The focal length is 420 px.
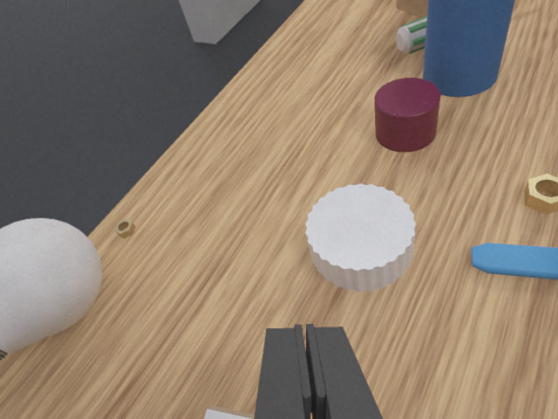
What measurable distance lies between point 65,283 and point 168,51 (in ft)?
6.355

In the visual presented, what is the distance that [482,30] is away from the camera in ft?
0.743

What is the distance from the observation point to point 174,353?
191 mm

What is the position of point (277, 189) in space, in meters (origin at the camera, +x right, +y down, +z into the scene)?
(-0.001, -0.011, 0.242)

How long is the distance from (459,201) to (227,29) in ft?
6.257

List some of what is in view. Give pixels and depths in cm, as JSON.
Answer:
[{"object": "cylinder", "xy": [406, 114], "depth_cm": 22.2}, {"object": "nut", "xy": [547, 187], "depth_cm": 20.4}, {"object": "bulb", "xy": [11, 304], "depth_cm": 17.2}, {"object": "plug", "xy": [526, 261], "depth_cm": 18.1}, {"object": "cap", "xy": [361, 236], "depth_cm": 18.8}]

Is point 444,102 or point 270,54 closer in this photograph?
point 444,102

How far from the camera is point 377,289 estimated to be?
0.191m

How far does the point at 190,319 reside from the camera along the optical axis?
0.656 feet

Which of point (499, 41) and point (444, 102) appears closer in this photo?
point (499, 41)

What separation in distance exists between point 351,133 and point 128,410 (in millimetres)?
190

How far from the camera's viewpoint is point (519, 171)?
0.217m

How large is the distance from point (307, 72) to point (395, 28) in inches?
3.12

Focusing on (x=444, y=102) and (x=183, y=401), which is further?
(x=444, y=102)

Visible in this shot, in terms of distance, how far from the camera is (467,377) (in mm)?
162

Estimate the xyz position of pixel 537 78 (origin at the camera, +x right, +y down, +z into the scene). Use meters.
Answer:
(0.155, -0.078, 0.258)

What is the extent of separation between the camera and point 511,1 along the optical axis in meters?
0.221

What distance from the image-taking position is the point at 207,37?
186.2 centimetres
